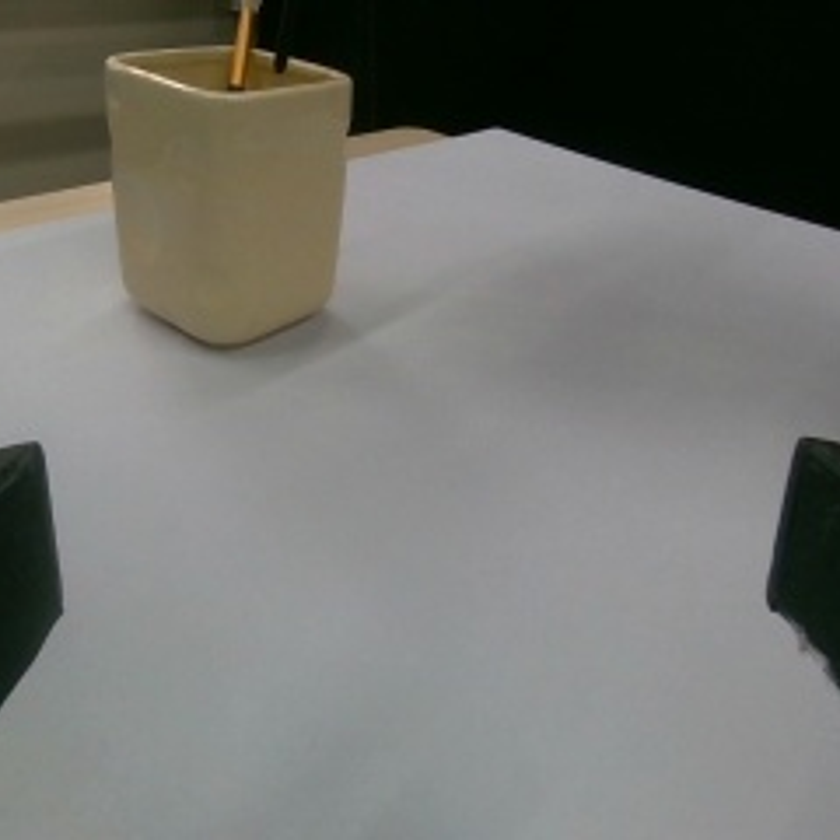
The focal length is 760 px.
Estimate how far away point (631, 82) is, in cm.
105.0
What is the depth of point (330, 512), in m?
0.257
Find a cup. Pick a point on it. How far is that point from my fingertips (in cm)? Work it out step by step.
Where the fingertips would meet: pixel (406, 464), depth ~ 11.2 cm
Cup: pixel (225, 155), depth ~ 28.3 cm
Forward = object depth - fingertip depth = 28.3 - 11.2 = 17.1 cm
Right of the fingertips ~ -5.1 cm
Down from the fingertips ~ -10.5 cm
Total distance = sqrt(forward**2 + right**2 + down**2) = sqrt(17.1**2 + (-5.1)**2 + (-10.5)**2) = 20.7 cm
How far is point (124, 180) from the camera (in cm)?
31.8
